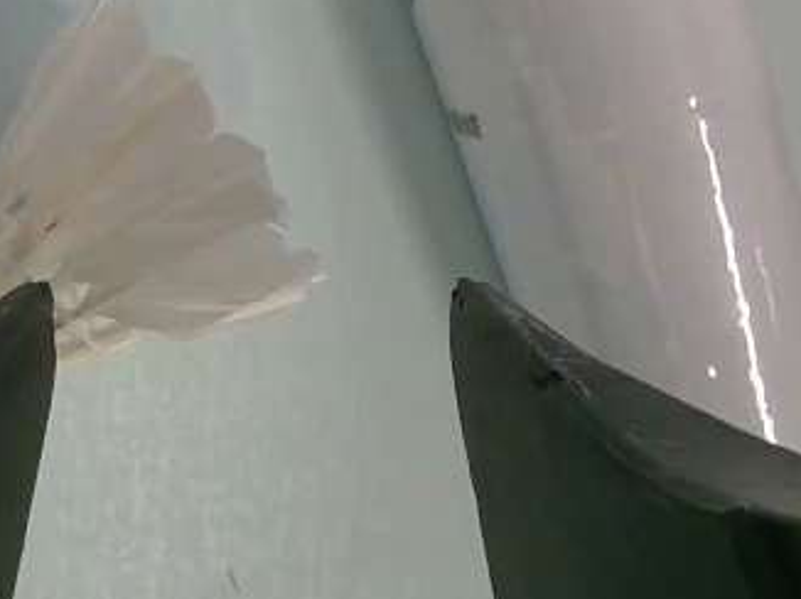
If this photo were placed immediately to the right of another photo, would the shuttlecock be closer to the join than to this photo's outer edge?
yes
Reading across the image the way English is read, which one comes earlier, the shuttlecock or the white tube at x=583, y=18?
the shuttlecock
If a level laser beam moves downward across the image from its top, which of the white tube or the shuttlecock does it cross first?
the white tube
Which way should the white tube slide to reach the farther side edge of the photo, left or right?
left
